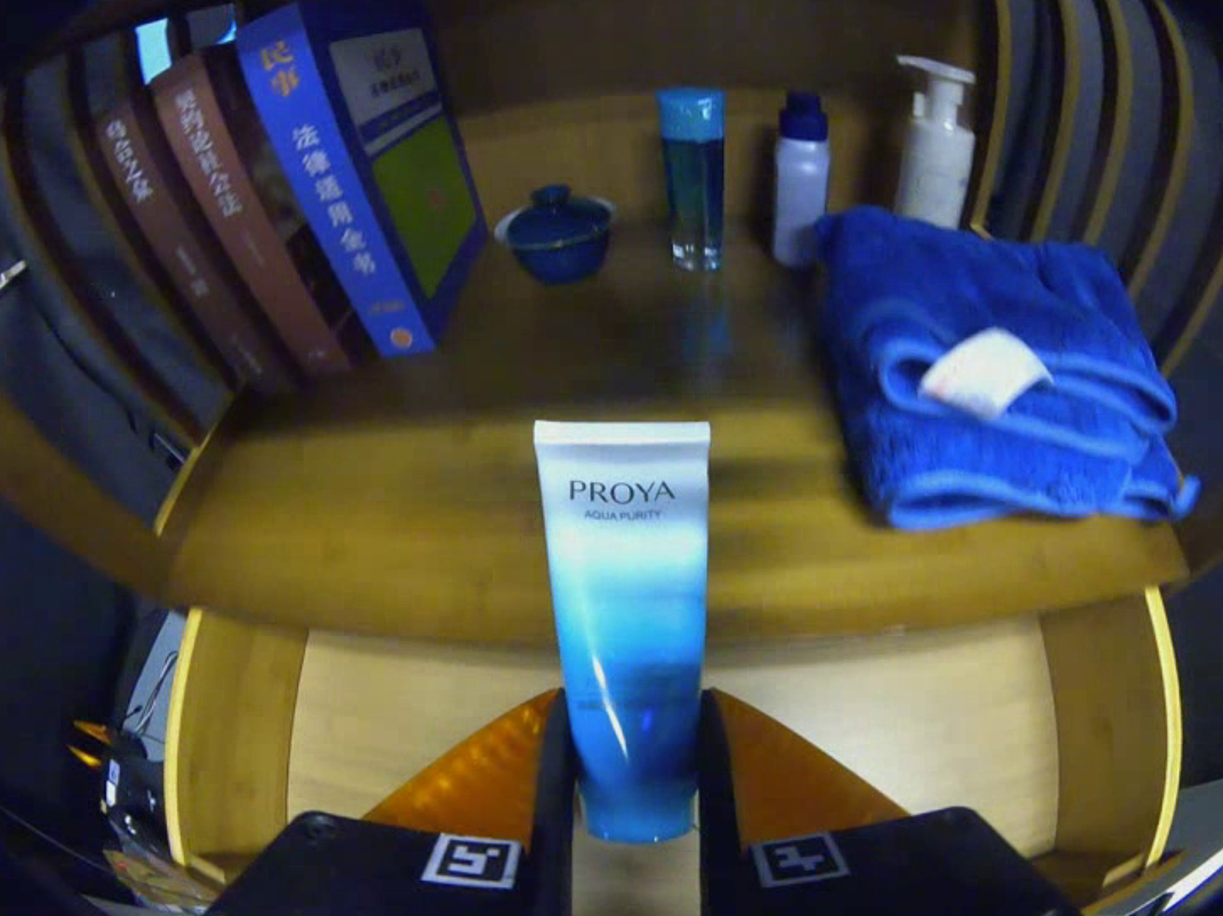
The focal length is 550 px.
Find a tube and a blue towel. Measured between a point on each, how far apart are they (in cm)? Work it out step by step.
Tube: pixel (624, 594), depth ≈ 11.2 cm
Blue towel: pixel (991, 360), depth ≈ 16.9 cm
Gap across the image ≈ 15.4 cm
Depth gap = 16.9 - 11.2 = 5.7 cm
Distance = √(gap across the image² + depth gap²) = √(15.4² + 5.7²) = 16.4 cm
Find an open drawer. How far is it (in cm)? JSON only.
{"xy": [899, 714], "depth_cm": 26.4}
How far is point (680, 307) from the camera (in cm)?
31.8
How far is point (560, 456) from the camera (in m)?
0.104
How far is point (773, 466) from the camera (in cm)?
24.1
